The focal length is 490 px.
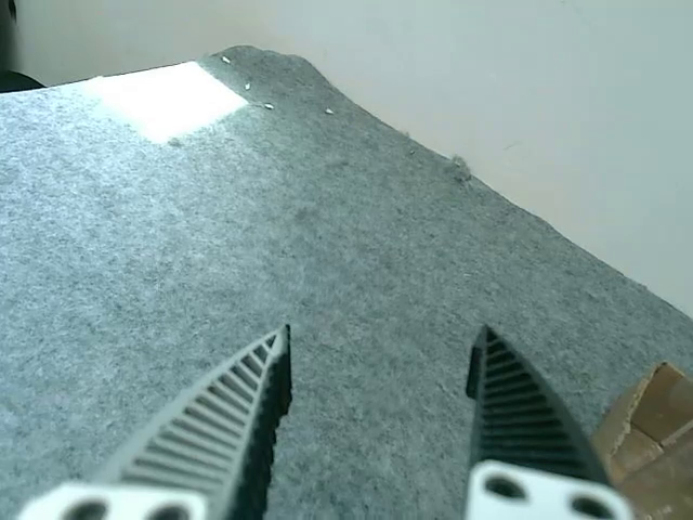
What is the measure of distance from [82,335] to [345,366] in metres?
0.15

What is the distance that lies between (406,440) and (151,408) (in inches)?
5.62

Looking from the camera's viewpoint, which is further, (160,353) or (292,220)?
(292,220)

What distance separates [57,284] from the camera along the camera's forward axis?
286 mm

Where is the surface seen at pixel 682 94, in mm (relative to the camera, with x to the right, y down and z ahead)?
(273, -135, 393)

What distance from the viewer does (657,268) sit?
1.564 feet

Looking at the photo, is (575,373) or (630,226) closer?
(575,373)

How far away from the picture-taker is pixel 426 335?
342 mm

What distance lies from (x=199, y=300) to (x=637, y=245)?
41.4 cm

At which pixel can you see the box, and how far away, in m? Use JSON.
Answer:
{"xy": [649, 418], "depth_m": 0.315}

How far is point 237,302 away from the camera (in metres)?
0.32

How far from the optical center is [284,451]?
262mm

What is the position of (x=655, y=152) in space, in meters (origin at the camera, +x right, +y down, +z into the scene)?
(0.271, -0.096, 0.426)

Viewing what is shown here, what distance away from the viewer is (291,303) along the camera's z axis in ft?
1.08

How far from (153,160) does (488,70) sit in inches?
13.03

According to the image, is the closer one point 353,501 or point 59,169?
point 353,501

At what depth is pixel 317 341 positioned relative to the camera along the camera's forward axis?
1.030 ft

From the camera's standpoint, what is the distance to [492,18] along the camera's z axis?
18.26 inches
